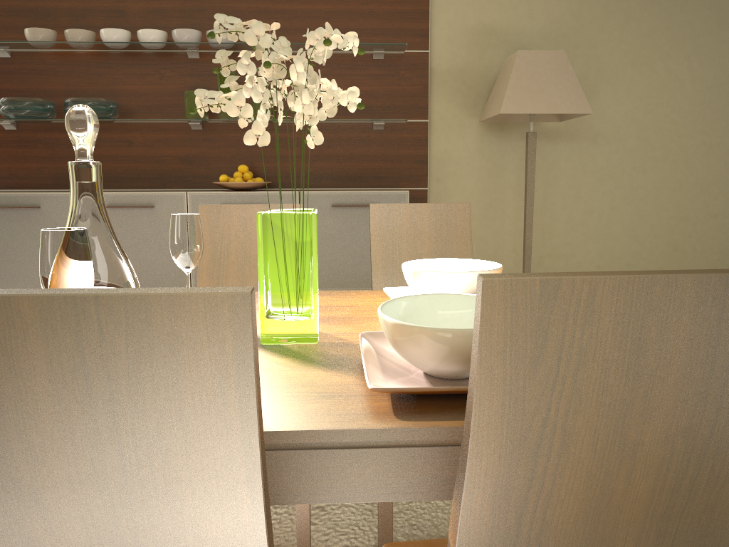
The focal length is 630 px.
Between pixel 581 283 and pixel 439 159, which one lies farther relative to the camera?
pixel 439 159

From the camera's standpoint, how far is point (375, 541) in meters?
1.94

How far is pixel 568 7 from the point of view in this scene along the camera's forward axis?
3.80 m

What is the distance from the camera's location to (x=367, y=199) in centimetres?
353

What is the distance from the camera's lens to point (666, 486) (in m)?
0.64

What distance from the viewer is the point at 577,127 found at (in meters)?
3.91

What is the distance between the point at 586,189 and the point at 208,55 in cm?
244

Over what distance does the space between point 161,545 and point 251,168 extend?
3402 mm

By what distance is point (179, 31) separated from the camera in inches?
136

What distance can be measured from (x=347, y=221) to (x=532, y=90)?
47.8 inches

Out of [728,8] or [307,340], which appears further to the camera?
[728,8]

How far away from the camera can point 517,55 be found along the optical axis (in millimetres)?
3391

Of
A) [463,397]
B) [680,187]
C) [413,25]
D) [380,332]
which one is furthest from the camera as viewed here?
[680,187]

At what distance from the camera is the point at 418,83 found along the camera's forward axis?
12.4ft

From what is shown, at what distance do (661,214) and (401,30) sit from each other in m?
2.00

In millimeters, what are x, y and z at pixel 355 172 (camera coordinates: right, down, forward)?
(-54, -613, 3842)

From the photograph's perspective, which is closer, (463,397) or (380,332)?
(463,397)

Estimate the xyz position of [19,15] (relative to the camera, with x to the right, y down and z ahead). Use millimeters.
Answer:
(-1976, -1479, 3617)

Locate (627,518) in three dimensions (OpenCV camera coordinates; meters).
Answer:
(0.27, 0.26, 0.66)

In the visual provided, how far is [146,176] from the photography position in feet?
12.4

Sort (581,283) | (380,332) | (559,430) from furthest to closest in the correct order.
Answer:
(380,332), (559,430), (581,283)

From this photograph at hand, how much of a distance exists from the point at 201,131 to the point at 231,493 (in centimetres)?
350

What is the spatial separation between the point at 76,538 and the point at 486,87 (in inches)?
146
